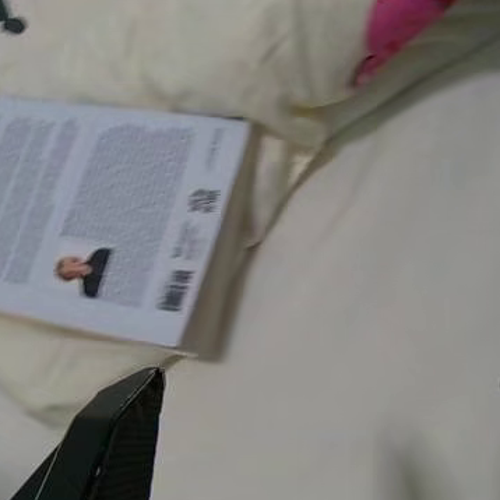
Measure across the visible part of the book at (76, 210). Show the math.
True size ≈ 13.7 cm
Opposite edges: (56, 325), (96, 106)
Size in the image = √((96 − 56)² + (325 − 106)²) = 223 px
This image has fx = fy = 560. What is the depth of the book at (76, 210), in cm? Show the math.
Distance = focal length × true size ÷ size in the image = 560 × 13.7 ÷ 223 = 34.4 cm
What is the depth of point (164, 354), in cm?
32.4
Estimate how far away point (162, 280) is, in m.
0.315
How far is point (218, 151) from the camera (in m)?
0.318
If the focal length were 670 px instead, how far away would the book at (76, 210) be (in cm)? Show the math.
Distance = focal length × true size ÷ size in the image = 670 × 13.7 ÷ 223 = 41.2 cm
